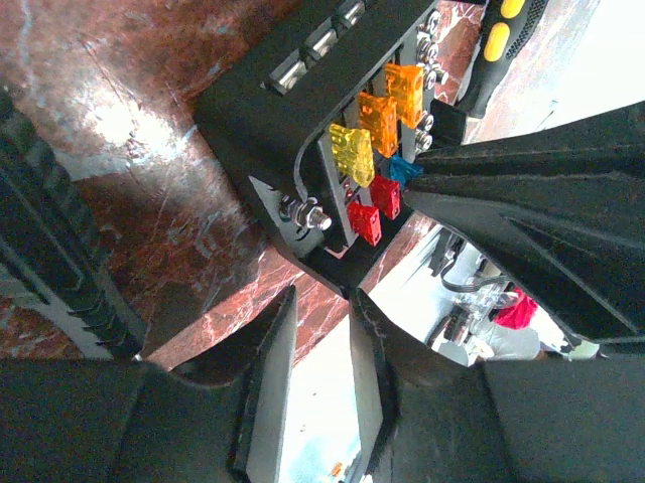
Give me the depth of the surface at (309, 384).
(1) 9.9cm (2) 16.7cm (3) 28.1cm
3

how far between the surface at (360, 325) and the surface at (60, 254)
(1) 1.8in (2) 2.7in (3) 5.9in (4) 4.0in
2

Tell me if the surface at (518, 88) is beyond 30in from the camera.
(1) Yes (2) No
2

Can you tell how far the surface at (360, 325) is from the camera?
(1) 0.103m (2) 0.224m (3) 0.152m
1

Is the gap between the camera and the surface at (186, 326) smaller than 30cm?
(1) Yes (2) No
1

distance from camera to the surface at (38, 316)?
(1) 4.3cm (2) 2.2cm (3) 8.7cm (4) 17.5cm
3

